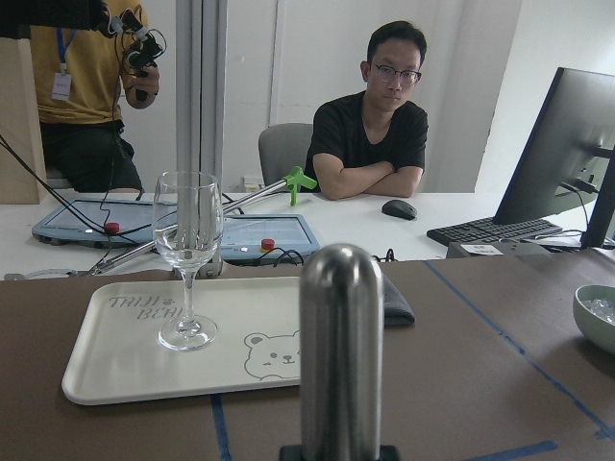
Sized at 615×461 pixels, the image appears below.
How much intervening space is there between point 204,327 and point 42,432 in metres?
0.201

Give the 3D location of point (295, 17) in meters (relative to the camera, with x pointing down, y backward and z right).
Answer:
(-1.135, -2.352, -0.066)

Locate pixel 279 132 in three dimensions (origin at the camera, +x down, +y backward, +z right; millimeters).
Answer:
(-405, -1787, -115)

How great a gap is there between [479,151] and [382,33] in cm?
110.6

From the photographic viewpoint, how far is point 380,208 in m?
1.373

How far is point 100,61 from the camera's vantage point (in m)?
1.600

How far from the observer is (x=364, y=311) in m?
0.105

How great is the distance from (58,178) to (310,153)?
2.723 ft

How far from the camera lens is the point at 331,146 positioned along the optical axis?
1.450 meters

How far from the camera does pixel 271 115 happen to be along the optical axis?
2520 mm

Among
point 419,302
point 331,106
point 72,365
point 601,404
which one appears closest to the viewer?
point 72,365

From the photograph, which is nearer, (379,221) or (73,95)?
(379,221)

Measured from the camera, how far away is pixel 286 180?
4.078 ft

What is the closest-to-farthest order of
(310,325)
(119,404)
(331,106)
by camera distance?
(310,325), (119,404), (331,106)

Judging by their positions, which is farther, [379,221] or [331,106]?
[331,106]

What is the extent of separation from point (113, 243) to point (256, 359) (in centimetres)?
57.1

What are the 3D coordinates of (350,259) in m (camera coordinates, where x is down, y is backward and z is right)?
(0.006, -0.108, 0.010)

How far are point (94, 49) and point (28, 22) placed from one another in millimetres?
618

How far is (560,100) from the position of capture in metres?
0.821

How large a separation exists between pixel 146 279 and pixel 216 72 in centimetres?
30.9

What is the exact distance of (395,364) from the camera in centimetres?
53.5

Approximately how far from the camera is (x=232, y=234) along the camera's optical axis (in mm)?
1021

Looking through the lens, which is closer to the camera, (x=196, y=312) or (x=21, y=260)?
(x=196, y=312)
